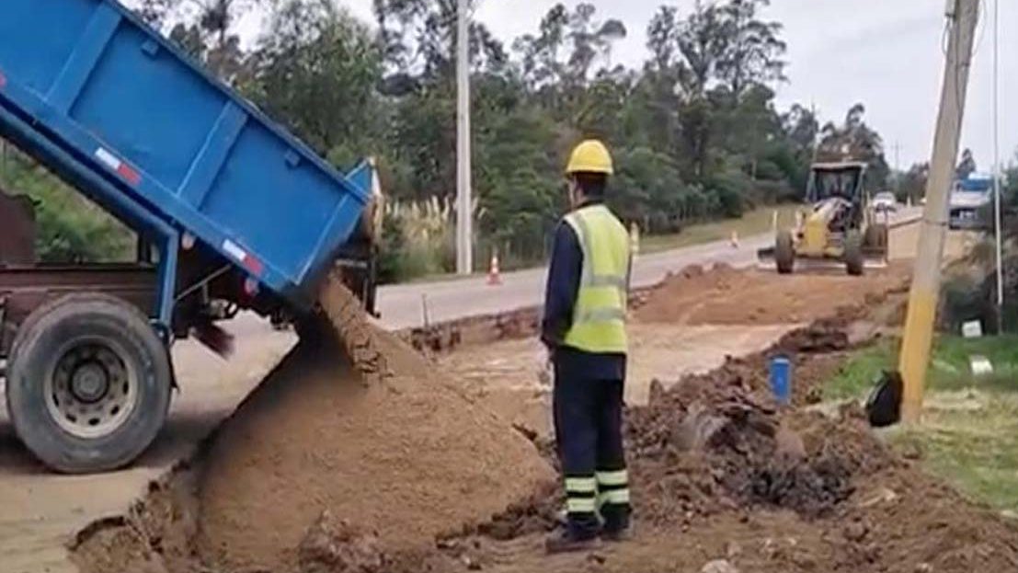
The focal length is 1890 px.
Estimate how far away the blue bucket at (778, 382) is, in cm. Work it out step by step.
Endpoints: (780, 355), (780, 402)
Actual size ~ 38.9 cm
Apparent size = 402 - 355 = 47 px
Distance from the camera = focal length * actual size / apparent size = 1890 * 38.9 / 47 = 1564.3 cm
